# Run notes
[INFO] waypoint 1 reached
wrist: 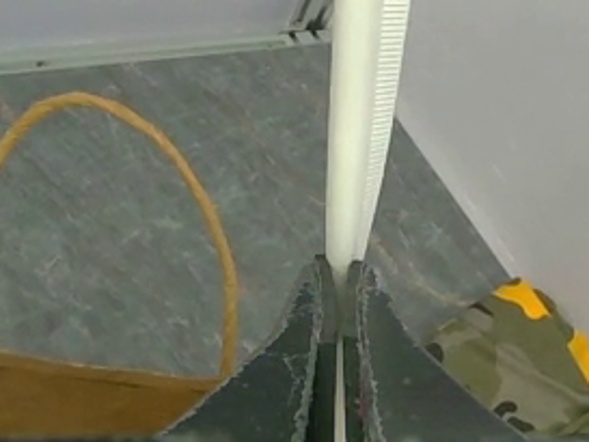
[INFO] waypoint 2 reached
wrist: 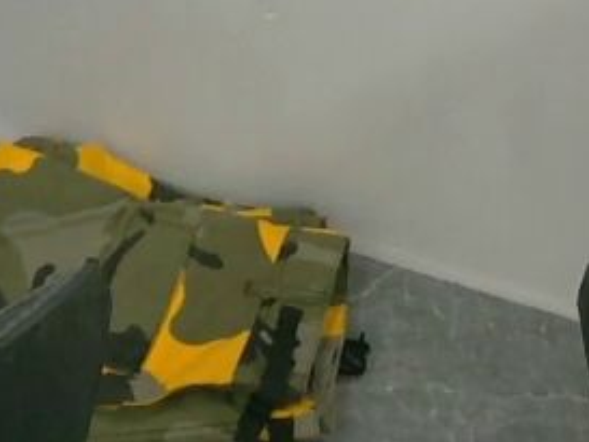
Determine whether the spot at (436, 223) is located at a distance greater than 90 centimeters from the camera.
Nope.
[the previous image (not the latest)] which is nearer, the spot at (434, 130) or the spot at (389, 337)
The spot at (389, 337).
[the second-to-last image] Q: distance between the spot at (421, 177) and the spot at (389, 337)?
73.9 centimeters.
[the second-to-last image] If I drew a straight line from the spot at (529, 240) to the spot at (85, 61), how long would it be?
45.0 centimeters.
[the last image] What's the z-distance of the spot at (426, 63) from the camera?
55.1 centimeters.
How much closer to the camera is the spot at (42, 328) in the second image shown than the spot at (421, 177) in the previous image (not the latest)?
71.5 centimeters.
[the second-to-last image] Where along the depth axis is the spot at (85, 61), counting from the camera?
79.9 centimeters.
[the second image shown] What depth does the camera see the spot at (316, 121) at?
62.0 centimeters.
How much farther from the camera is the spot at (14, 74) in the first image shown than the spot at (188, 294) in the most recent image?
14.1 centimeters.
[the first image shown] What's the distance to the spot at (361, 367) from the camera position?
10.1 centimeters.
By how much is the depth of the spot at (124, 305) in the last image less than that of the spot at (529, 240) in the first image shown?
19.0 centimeters.
